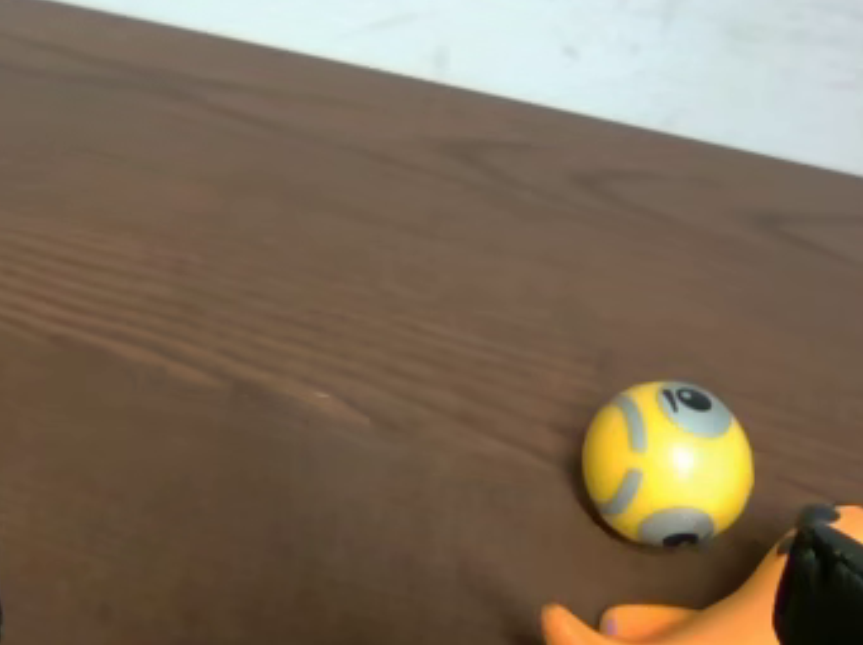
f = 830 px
State the distance between the gripper fingertips and the ball at pixel [669, 466].
204 mm.

To line the hand up with the duck at pixel [750, 636], how far left or right, and how far up or down?
Right: 98 mm and down: 104 mm.

Is the duck at pixel [750, 636] still farther away than 40 mm along the line the tool tip is pointing? (yes/no)
Yes.

